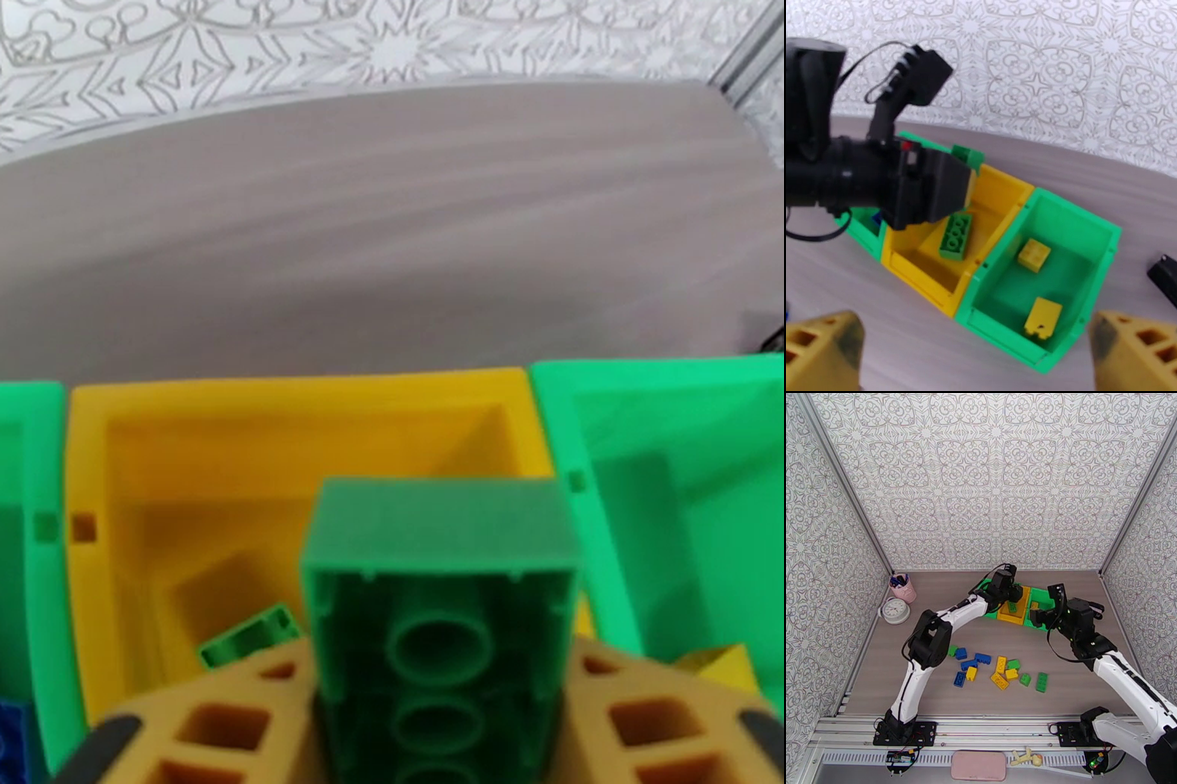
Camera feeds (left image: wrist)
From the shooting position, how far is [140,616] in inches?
5.94

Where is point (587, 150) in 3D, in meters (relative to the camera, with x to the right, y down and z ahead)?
(0.115, -0.142, 0.344)

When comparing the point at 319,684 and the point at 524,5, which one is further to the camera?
the point at 524,5

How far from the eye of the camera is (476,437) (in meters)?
0.178

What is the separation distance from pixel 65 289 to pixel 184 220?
0.195 feet

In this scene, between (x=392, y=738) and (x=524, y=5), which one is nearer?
(x=392, y=738)

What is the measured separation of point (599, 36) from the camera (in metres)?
0.376

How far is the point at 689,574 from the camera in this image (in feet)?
0.799

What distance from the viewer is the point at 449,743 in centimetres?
7.2

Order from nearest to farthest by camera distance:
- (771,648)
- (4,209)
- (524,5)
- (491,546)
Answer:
(491,546), (771,648), (4,209), (524,5)

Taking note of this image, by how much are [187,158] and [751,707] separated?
0.287 m

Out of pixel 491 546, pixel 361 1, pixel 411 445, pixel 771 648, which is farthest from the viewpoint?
pixel 361 1

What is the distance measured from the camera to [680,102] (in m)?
0.408

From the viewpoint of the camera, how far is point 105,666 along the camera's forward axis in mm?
112

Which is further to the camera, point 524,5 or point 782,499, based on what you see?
point 524,5

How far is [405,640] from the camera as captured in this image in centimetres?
7.0

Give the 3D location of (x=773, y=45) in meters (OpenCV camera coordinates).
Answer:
(0.330, -0.299, 0.407)

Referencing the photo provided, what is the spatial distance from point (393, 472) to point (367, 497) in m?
0.123

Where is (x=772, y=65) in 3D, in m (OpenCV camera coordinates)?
(0.340, -0.289, 0.430)

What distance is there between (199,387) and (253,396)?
0.042ft

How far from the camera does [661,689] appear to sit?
0.225 feet

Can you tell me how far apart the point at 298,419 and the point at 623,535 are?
157 mm

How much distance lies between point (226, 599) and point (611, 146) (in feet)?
1.085
